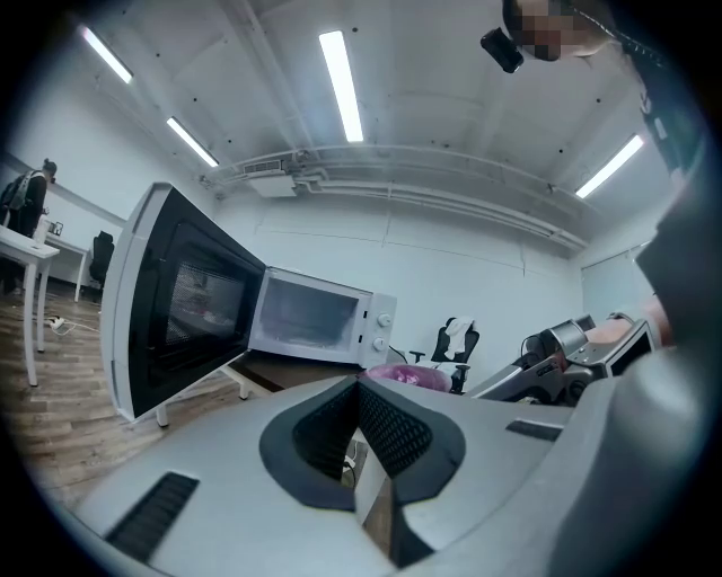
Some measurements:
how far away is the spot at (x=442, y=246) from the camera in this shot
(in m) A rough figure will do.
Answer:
2.49 m
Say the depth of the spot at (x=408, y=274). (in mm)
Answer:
2494 mm
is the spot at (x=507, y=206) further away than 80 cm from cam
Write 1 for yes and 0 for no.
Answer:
1
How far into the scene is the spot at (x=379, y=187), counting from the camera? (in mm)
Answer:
2284 mm
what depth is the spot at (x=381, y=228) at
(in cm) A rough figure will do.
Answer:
270 cm
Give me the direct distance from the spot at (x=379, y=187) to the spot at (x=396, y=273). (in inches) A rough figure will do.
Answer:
52 in
